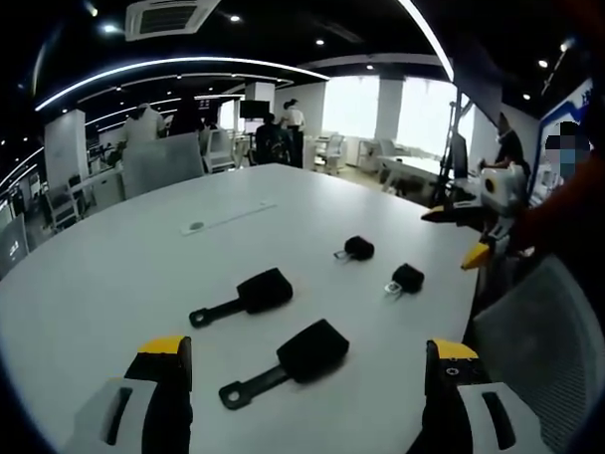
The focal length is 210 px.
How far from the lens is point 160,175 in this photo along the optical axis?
86.5 cm

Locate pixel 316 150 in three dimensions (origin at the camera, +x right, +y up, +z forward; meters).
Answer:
(0.312, 1.681, 4.442)

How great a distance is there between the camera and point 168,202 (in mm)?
630

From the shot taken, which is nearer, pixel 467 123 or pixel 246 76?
pixel 467 123

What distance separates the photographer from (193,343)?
0.694 ft

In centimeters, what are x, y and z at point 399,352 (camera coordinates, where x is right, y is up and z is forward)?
(12.3, -15.7, 21.2)

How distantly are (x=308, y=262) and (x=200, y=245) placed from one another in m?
0.232

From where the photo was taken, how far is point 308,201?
2.123 ft

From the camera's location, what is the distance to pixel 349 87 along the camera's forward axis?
4314mm

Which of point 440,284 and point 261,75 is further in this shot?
point 261,75

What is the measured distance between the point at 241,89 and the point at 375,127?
4.232 meters

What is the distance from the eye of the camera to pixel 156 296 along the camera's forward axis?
0.893ft

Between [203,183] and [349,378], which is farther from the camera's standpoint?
[203,183]

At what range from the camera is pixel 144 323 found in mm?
222

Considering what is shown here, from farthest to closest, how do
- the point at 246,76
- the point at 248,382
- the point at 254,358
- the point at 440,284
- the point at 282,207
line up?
the point at 246,76, the point at 282,207, the point at 440,284, the point at 254,358, the point at 248,382

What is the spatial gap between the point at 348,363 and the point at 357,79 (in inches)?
219.68

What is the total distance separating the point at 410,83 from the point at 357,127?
1.723m

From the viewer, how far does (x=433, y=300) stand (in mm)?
291

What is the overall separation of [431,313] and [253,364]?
269mm

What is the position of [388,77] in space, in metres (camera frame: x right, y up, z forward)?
(1.917, 3.452, 3.629)

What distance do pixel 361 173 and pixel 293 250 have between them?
4194 millimetres

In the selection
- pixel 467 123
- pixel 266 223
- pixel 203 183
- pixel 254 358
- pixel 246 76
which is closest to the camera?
pixel 254 358

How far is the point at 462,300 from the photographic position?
0.284m
